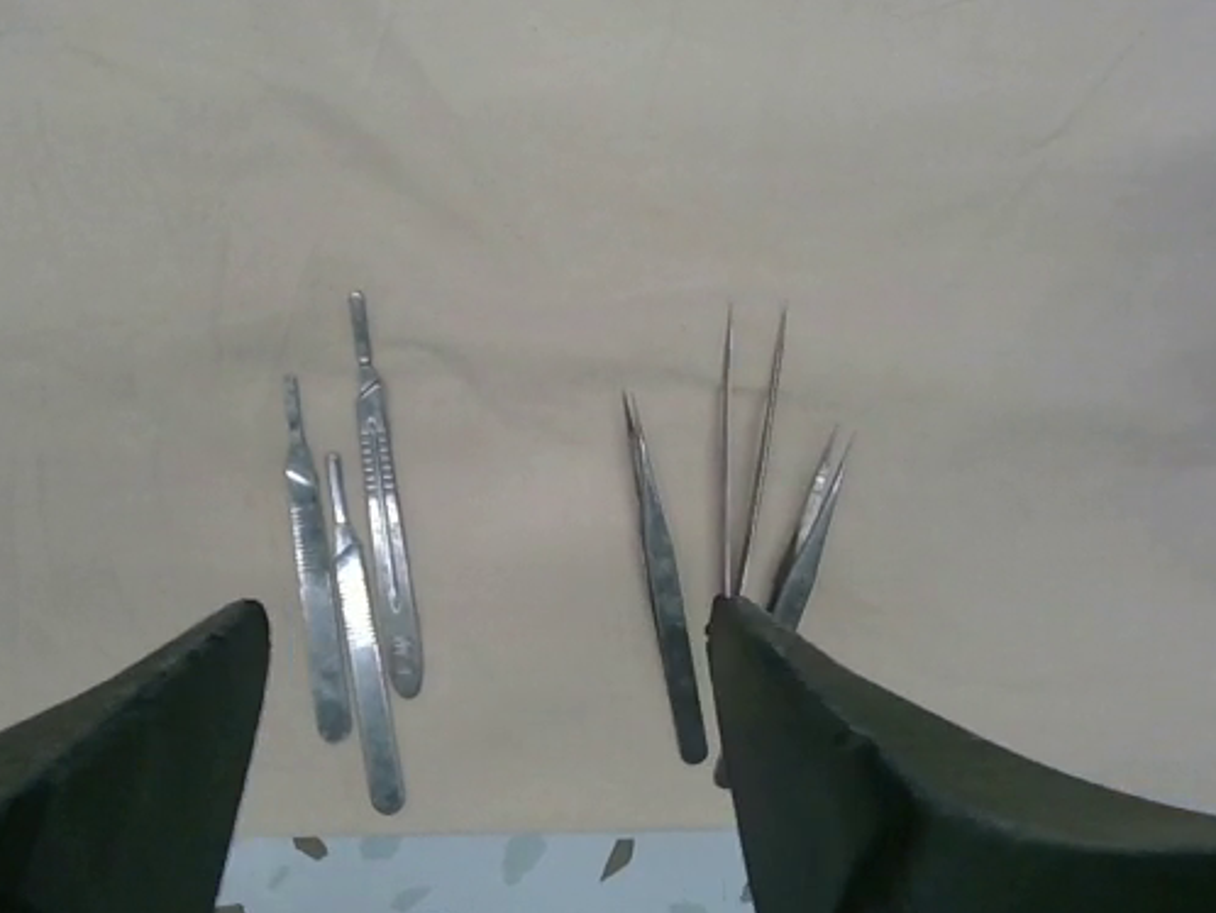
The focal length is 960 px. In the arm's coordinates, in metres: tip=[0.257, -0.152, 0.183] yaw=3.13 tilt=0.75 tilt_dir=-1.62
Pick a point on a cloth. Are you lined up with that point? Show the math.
Cloth: pixel (975, 115)
Going straight down, the gripper lands at: (493, 478)
Offset right in the image: about 0.159 m
Offset up in the image: about 0.122 m
Image right, in the arm's axes = (cos(yaw), sin(yaw)) = (cos(3.13), sin(3.13)) = (-1.000, 0.012)
Image up, in the arm's axes = (-sin(yaw), cos(yaw)) = (-0.012, -1.000)
Move = offset right * image right + offset up * image up = 0.159 * (-1.000, 0.012) + 0.122 * (-0.012, -1.000) = (-0.160, -0.120) m
New position = tip + move = (0.257, -0.152) + (-0.160, -0.120) = (0.097, -0.272) m
Length of the move = sqrt((-0.160)^2 + (-0.120)^2) = 0.200 m
Lined up (within 0.02 m)? 0.200 >= 0.02, so no
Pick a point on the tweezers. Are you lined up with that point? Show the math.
Tweezers: pixel (660, 562)
Going straight down, the gripper lands at: (493, 478)
Offset right in the image: about 0.056 m
Offset up in the image: about -0.027 m
Image right, in the arm's axes = (cos(yaw), sin(yaw)) = (cos(3.13), sin(3.13)) = (-1.000, 0.012)
Image up, in the arm's axes = (-sin(yaw), cos(yaw)) = (-0.012, -1.000)
Move = offset right * image right + offset up * image up = 0.056 * (-1.000, 0.012) + (-0.027) * (-0.012, -1.000) = (-0.056, 0.028) m
New position = tip + move = (0.257, -0.152) + (-0.056, 0.028) = (0.201, -0.124) m
Length of the move = sqrt((-0.056)^2 + 0.028^2) = 0.063 m
Lined up (within 0.02 m)? 0.063 >= 0.02, so no
